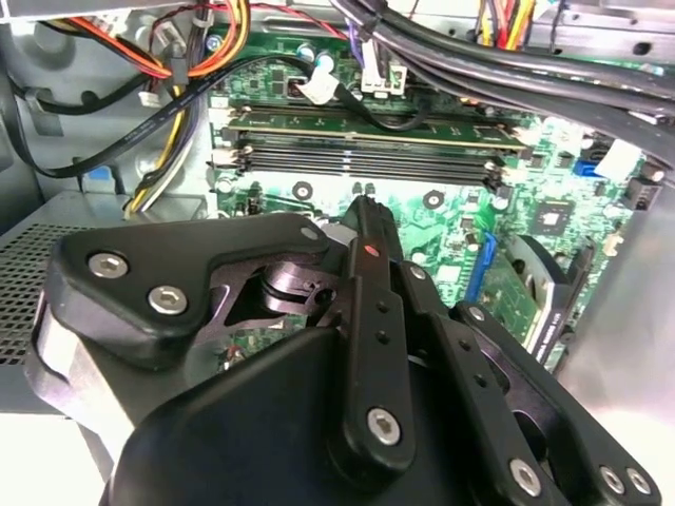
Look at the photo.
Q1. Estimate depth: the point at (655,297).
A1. 9.2 in

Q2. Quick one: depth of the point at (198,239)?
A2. 3.5 in

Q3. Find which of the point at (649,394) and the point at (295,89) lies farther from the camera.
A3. the point at (649,394)

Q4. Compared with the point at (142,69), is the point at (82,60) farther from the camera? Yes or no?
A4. yes

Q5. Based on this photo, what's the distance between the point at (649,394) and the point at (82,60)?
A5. 14.1 in

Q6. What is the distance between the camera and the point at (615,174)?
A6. 6.1 in

